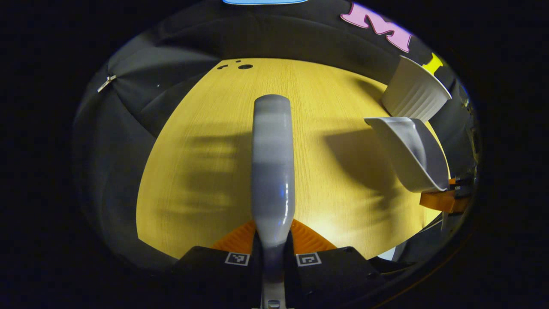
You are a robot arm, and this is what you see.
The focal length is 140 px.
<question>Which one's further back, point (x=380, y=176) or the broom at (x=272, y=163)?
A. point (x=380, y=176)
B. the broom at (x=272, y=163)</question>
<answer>A</answer>
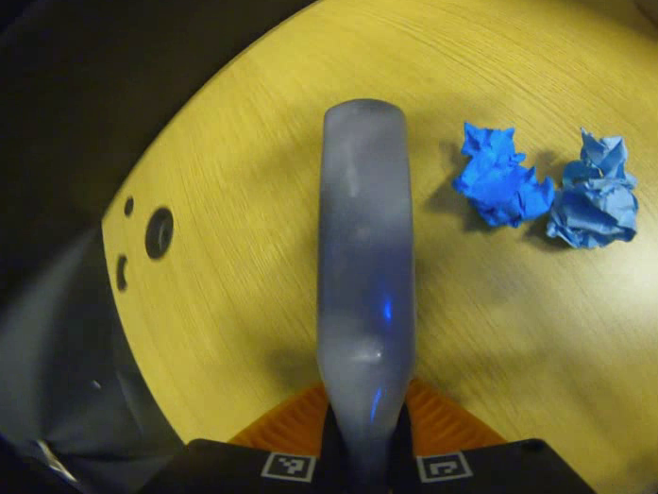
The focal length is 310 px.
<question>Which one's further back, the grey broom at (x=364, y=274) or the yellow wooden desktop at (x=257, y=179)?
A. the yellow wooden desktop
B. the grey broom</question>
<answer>A</answer>
